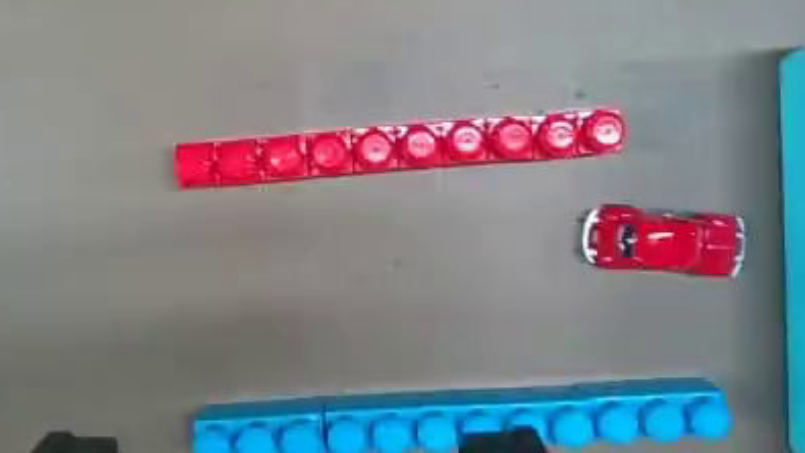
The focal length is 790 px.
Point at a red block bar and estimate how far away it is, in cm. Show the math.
Pixel: (414, 145)
Opposite edges: (175, 165), (624, 129)
Span in pixels = √((624 - 175)² + (165 - 129)²) = 450 px
Physical span ≈ 30.7 cm
Depth = focal length · physical span / span in pixels = 790 · 30.7 / 450 = 53.9 cm
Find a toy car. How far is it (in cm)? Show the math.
Pixel: (624, 237)
Opposite edges: (581, 234), (743, 246)
Span in pixels = √((743 - 581)² + (246 - 234)²) = 162 px
Physical span ≈ 11.1 cm
Depth = focal length · physical span / span in pixels = 790 · 11.1 / 162 = 54.1 cm
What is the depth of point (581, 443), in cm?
55.4
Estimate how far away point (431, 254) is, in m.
0.59
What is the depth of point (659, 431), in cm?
54.6
